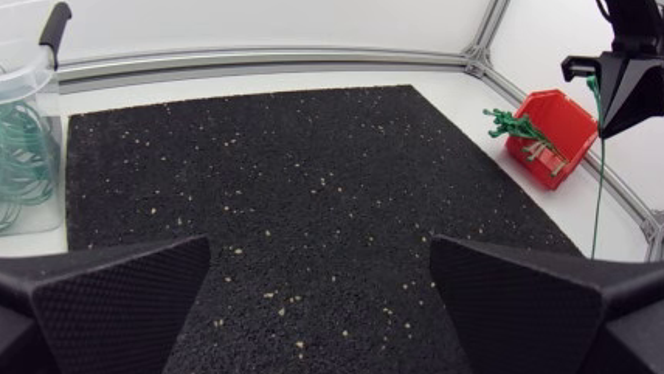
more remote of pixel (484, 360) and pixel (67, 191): pixel (67, 191)
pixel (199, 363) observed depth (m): 0.224
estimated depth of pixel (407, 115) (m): 0.579
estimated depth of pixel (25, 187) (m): 0.209
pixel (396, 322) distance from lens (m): 0.298
